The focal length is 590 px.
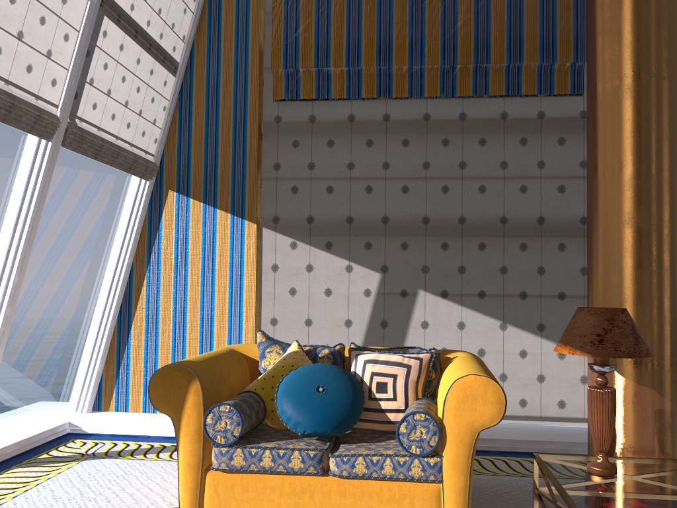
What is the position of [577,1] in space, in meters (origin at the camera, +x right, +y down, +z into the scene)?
(1.88, -2.15, 4.87)

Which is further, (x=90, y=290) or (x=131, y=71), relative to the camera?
(x=90, y=290)

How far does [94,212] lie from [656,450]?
94.0 ft

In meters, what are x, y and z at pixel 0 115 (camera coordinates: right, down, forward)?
(-1.97, -0.82, 3.31)

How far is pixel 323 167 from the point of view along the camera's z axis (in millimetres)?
5183

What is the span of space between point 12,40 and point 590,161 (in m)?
3.35

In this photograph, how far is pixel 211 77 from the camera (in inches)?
208

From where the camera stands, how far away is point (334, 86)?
5.14m

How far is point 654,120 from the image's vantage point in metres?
3.16

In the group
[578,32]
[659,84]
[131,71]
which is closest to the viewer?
[659,84]

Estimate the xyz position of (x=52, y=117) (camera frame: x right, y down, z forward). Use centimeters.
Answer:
(-189, -90, 371)

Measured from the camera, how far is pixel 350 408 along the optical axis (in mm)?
3052

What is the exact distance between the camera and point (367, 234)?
5.11m

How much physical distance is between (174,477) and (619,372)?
275 centimetres

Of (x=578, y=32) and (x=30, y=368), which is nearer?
(x=578, y=32)

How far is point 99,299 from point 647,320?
12.6 meters

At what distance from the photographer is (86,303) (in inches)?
1096

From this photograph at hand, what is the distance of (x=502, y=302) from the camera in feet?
16.3

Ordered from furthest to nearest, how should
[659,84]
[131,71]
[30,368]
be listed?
1. [30,368]
2. [131,71]
3. [659,84]

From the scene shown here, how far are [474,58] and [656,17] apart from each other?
1.89 metres

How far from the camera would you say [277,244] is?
5195mm

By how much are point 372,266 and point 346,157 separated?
994 mm

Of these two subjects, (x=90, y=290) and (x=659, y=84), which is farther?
(x=90, y=290)
